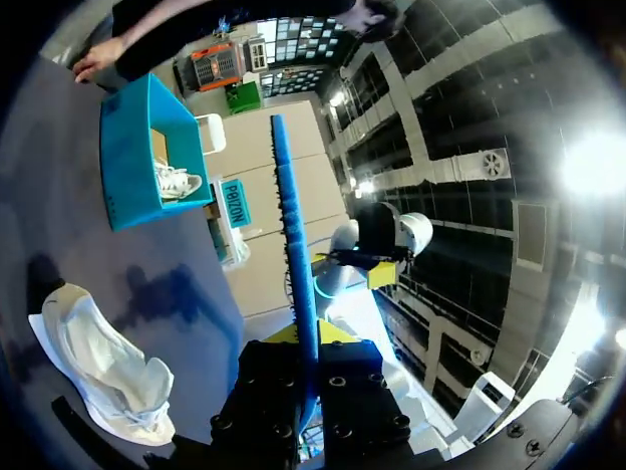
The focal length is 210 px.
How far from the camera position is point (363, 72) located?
5.147m

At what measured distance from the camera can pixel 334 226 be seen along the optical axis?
240.0 centimetres

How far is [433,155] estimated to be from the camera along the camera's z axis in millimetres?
4200

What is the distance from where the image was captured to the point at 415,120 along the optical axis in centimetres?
414.7

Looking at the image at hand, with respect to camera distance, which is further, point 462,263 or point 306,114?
point 462,263

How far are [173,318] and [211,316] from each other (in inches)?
10.36

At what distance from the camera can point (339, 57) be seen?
18.616 ft

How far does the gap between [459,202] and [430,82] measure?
9.297 feet

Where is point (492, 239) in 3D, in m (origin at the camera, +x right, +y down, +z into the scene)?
(3.835, 0.073, 3.344)

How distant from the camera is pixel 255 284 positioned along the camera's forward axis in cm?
220.5

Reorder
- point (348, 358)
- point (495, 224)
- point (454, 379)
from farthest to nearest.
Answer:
1. point (454, 379)
2. point (495, 224)
3. point (348, 358)

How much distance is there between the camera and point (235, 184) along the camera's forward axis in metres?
1.684

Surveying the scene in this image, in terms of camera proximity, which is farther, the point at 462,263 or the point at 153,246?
the point at 462,263

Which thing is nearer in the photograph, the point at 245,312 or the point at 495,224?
the point at 245,312

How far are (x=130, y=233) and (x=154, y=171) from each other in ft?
0.578

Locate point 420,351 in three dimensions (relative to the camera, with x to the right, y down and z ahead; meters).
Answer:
(3.578, 3.852, 5.588)

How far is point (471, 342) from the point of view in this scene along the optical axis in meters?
3.771

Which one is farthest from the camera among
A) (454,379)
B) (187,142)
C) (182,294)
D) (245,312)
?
(454,379)

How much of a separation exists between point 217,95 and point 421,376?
10.730 meters

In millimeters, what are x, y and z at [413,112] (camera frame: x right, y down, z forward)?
(2433, -2965, 4101)

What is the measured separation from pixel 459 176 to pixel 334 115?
5.312 meters

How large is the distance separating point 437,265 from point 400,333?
2923 mm

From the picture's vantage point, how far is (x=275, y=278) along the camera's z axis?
7.397 feet
